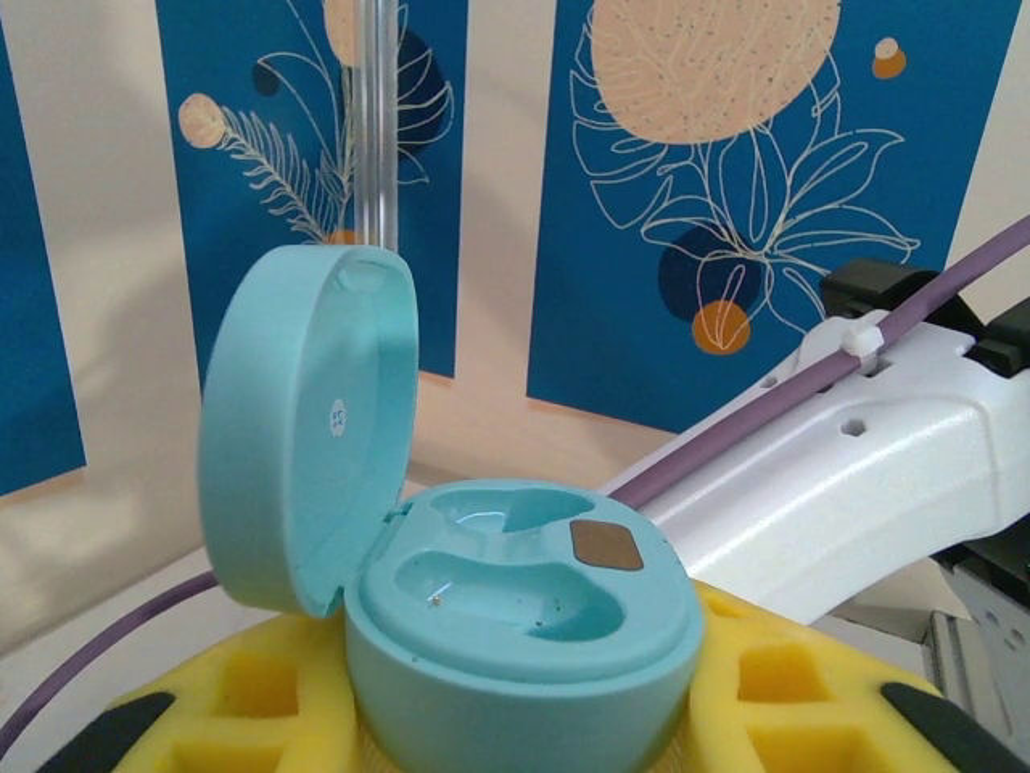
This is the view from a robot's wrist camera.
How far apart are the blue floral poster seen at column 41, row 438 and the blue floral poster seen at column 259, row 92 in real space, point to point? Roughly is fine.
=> 16 in
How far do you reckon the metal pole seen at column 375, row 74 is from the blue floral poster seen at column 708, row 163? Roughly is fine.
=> 17 in
